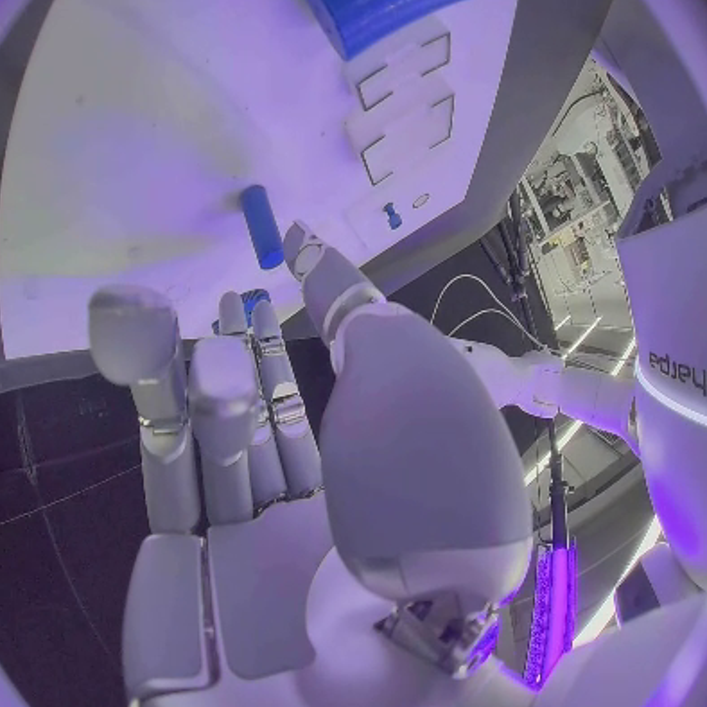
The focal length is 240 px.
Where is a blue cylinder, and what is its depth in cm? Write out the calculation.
Location: (255, 201)
Edges: (251, 187), (274, 267)
Span in pixels = sqrt((274 - 251)**2 + (267 - 187)**2) = 83 px
Real span ~ 4.5 cm
Depth = focal length * real span / span in pixels = 240 * 4.5 / 83 = 13.0 cm
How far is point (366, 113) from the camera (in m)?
0.106
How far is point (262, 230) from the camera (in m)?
0.122
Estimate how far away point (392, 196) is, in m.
0.214
